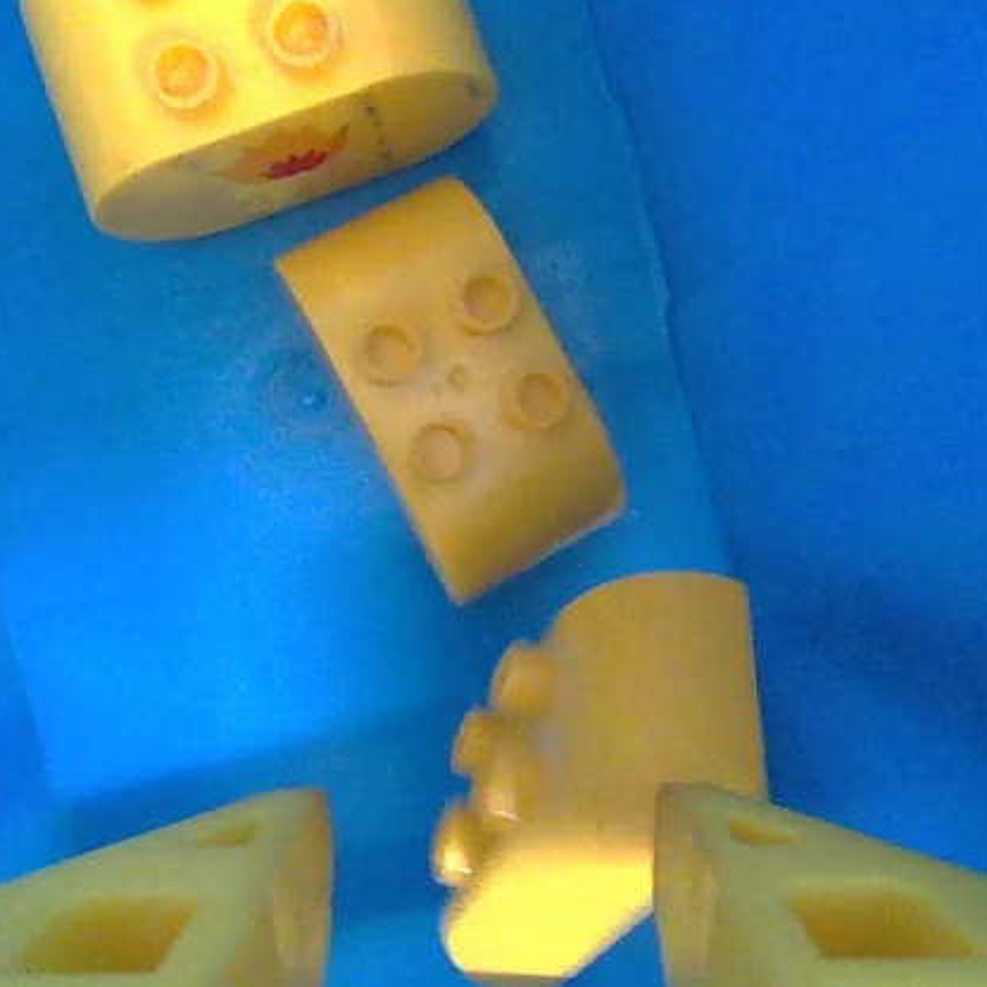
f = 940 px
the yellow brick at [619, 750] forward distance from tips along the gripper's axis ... 15 mm.
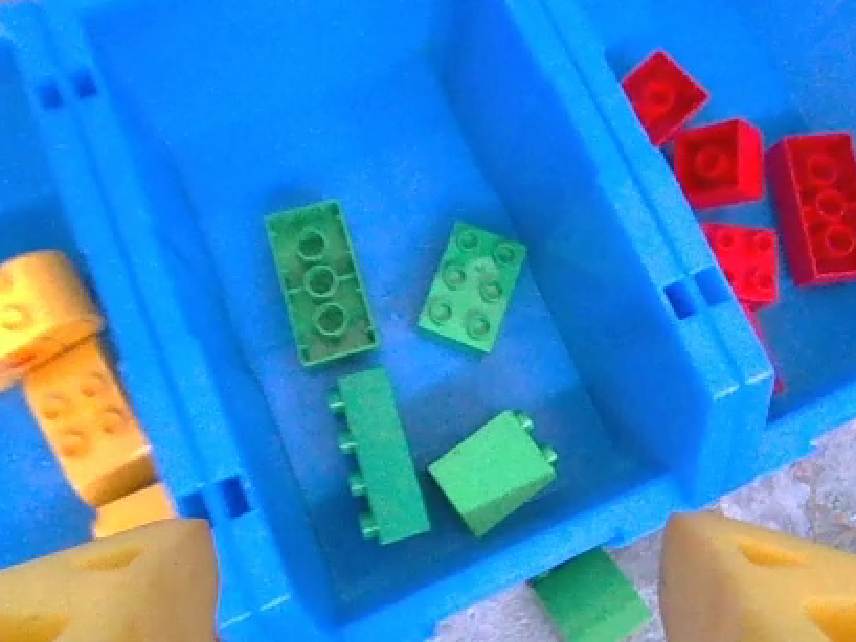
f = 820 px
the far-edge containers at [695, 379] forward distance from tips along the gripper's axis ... 137 mm.
